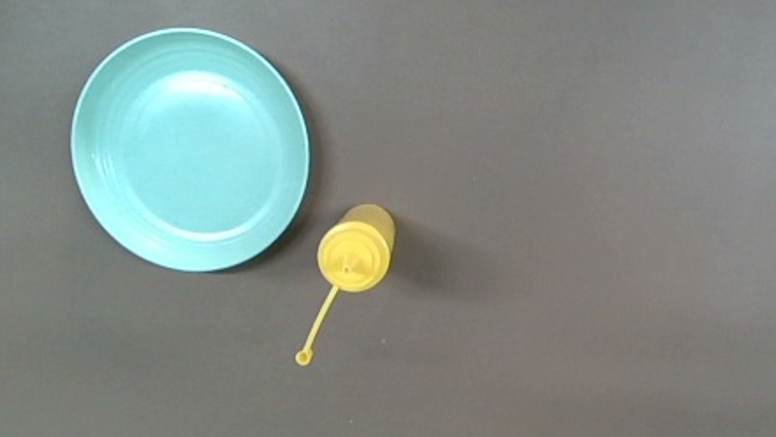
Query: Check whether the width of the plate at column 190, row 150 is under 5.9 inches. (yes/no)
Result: no
